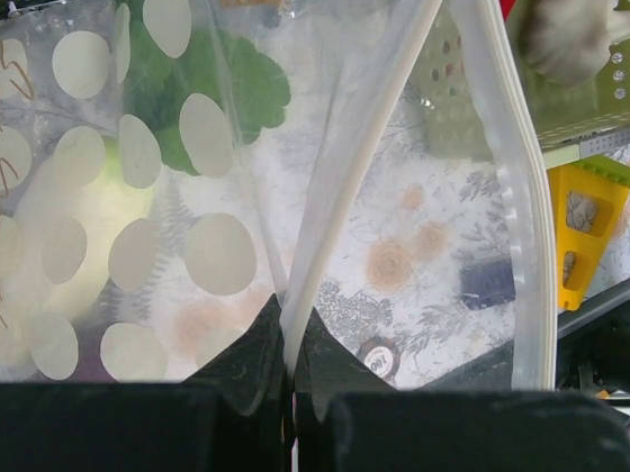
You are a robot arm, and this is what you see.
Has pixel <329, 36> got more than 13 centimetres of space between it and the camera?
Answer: Yep.
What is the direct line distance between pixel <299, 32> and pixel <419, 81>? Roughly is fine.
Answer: Around 10 centimetres.
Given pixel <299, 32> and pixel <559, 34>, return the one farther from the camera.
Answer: Pixel <559, 34>.
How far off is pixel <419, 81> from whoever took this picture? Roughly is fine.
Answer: Around 36 centimetres.
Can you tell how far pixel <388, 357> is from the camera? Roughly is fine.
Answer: Around 38 centimetres.
